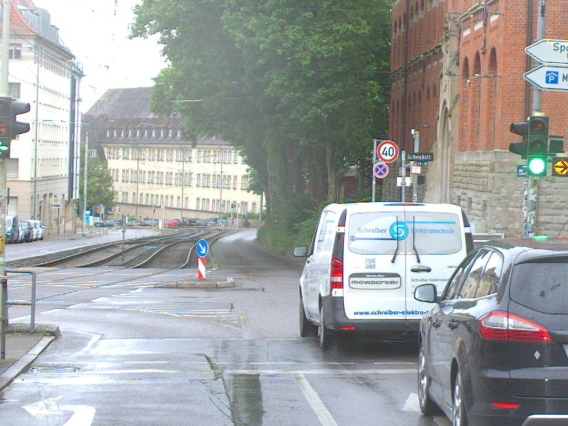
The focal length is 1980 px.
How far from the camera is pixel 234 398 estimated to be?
1785 cm

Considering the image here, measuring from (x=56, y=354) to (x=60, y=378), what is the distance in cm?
360

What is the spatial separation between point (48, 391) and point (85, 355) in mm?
5120

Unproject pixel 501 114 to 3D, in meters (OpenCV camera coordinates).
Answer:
(6.23, -2.81, 56.47)

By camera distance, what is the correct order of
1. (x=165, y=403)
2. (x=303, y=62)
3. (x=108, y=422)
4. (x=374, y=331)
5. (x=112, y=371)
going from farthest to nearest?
(x=303, y=62) > (x=374, y=331) > (x=112, y=371) > (x=165, y=403) > (x=108, y=422)

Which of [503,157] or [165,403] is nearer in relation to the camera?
[165,403]

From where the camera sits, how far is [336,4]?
78116 mm

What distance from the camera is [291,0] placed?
76.1 meters

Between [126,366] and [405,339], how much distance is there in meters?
3.52

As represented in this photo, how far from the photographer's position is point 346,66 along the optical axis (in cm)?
7598

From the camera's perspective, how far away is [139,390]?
19.0 meters

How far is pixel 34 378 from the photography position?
2017 centimetres

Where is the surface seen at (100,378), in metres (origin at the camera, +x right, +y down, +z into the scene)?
(-1.87, 1.67, 20.16)

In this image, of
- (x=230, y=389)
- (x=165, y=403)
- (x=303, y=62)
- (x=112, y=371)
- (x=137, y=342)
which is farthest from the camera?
(x=303, y=62)

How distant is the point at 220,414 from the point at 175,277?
29.2m

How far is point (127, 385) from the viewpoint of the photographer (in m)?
19.7

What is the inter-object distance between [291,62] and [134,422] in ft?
202

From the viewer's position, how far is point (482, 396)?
12.2 meters

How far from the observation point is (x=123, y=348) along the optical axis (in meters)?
25.3

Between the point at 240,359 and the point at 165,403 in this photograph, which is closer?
the point at 165,403

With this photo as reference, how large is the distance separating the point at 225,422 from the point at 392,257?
814 centimetres

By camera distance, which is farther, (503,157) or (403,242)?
(503,157)

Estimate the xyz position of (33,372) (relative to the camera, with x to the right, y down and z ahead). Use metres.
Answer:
(-2.59, 1.64, 20.59)
